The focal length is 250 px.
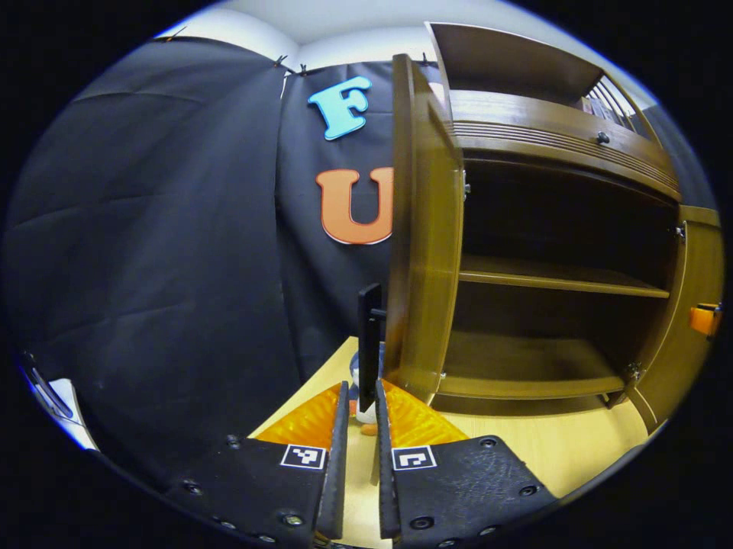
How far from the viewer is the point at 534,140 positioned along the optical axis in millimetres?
249

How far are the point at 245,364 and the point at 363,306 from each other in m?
0.736

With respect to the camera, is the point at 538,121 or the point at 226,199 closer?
the point at 538,121

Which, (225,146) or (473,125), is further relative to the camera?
(225,146)

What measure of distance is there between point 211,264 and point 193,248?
0.252 feet

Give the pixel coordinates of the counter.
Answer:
[557, 451]

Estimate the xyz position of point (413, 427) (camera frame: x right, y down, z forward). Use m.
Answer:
(0.019, 0.074, 0.083)

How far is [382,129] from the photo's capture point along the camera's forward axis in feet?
2.233

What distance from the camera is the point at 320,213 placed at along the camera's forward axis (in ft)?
2.582

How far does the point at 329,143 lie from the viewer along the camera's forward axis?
0.729 metres

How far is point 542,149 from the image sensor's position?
248 millimetres

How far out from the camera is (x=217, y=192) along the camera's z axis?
1.851 ft

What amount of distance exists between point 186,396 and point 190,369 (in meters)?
0.114

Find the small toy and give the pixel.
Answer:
(369, 414)

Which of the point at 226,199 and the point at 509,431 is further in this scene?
the point at 226,199

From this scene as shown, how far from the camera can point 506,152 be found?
0.898 ft

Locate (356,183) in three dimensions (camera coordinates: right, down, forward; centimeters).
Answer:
(-3.2, -33.6, 74.2)

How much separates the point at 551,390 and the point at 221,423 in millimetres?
983

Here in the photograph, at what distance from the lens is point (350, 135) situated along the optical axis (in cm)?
70.6
